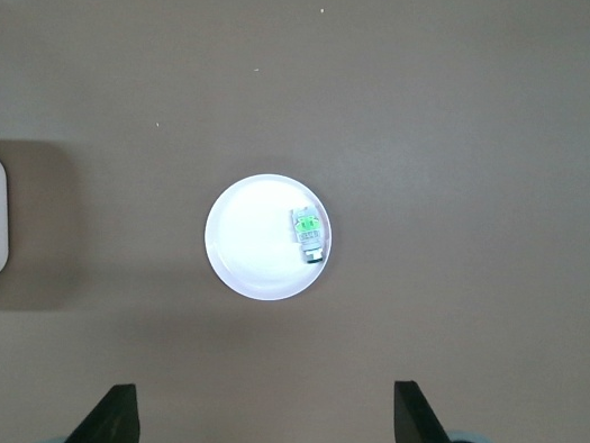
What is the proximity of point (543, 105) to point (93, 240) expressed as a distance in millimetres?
703

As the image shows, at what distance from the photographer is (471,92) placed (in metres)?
0.646

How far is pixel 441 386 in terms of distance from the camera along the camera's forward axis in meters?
0.659

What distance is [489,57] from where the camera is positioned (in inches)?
25.36

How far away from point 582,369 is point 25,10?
99.9 centimetres

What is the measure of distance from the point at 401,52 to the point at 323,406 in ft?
1.792

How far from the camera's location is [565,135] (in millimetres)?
647

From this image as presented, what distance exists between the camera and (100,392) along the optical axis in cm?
66.2

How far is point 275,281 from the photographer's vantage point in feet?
2.125

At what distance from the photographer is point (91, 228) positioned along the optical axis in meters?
0.654

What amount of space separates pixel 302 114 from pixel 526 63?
339mm

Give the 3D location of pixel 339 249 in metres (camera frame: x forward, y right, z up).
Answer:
(0.653, 0.068, -0.042)

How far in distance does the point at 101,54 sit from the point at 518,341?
30.00 inches

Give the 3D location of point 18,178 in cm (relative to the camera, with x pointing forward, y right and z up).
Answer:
(65.2, -41.7, 6.5)

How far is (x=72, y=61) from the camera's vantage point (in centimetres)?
64.7

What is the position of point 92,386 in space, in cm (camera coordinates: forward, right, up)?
(66.2, -31.3, -25.5)

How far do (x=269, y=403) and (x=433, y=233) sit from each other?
0.360 m

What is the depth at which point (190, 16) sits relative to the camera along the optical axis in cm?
64.4
